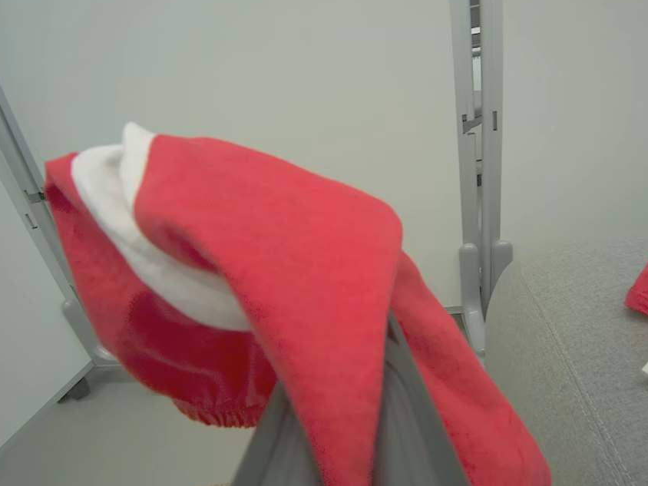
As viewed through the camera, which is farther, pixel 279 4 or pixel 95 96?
pixel 95 96

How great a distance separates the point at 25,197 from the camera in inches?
33.04

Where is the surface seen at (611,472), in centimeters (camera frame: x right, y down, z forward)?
(19.8, 15.8, 24.2)

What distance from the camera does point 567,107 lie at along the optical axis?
662 millimetres

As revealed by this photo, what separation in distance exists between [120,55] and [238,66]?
24.4 cm

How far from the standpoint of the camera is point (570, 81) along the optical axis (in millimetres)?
646

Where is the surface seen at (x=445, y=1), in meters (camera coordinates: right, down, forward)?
(0.207, -0.411, 0.638)

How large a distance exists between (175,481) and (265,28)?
0.85m

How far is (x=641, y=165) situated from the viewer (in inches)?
26.52

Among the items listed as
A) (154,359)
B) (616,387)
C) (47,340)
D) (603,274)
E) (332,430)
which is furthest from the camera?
(47,340)

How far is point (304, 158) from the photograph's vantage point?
2.561 feet

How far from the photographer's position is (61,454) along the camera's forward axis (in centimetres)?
79.0

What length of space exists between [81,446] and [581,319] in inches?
37.98

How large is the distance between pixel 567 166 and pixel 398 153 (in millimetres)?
319

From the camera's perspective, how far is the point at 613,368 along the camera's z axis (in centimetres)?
29.8

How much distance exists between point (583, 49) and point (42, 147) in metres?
1.12

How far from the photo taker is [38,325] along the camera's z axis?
82.3 cm

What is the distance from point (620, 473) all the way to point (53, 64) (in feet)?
3.52

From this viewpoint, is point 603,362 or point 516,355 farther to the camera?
point 516,355

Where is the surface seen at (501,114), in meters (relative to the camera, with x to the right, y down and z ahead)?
(0.328, -0.237, 0.688)

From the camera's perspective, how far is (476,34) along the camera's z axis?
653mm

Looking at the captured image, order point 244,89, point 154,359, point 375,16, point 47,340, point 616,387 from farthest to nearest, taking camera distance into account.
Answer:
point 47,340, point 244,89, point 375,16, point 616,387, point 154,359

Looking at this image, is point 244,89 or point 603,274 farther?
point 244,89
